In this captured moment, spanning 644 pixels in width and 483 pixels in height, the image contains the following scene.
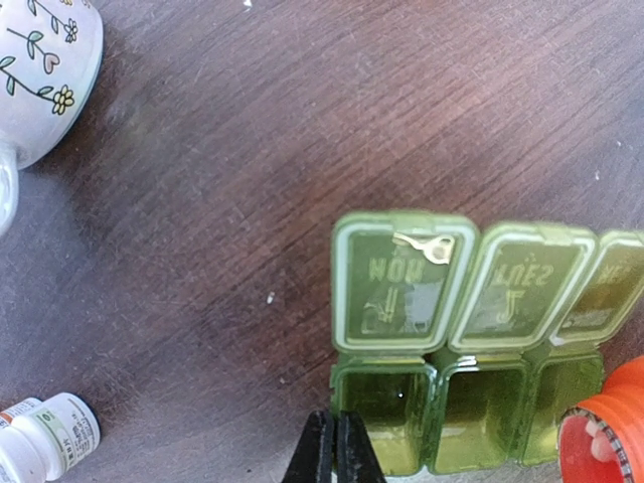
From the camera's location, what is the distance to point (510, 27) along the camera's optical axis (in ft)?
0.331

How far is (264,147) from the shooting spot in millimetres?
106

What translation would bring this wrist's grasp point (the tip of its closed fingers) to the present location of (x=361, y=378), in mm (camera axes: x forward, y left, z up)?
(2, -8, 15)

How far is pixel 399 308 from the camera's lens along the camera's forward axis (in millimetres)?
75

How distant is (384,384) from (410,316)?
0.032m

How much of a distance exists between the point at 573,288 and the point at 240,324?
0.099 m

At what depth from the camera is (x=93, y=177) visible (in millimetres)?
110

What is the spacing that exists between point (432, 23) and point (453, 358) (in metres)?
0.115

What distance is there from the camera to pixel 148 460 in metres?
0.112

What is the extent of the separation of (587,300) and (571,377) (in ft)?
0.096

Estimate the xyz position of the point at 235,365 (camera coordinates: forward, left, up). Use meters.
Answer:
(0.109, 0.032, -0.039)

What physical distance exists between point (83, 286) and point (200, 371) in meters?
0.061

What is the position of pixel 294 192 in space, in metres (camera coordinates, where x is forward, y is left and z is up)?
(0.106, 0.011, 0.019)

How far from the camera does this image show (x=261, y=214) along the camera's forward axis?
0.351 ft

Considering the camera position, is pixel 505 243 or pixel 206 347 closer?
pixel 505 243

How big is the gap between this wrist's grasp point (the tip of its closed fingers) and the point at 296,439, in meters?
0.025

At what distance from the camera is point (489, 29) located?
10.2 centimetres

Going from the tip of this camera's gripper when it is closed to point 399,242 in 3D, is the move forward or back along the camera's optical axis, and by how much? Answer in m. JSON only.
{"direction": "back", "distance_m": 0.029}

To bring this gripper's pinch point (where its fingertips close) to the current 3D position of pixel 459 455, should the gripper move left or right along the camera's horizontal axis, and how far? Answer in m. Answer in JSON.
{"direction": "right", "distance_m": 0.039}

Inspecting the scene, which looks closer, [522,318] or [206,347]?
[522,318]

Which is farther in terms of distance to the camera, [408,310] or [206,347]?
[206,347]

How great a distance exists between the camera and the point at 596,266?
63 millimetres

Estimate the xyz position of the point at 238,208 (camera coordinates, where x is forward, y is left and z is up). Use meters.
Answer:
(0.107, 0.030, 0.014)

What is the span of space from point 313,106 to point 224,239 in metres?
0.053

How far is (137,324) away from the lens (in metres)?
0.110
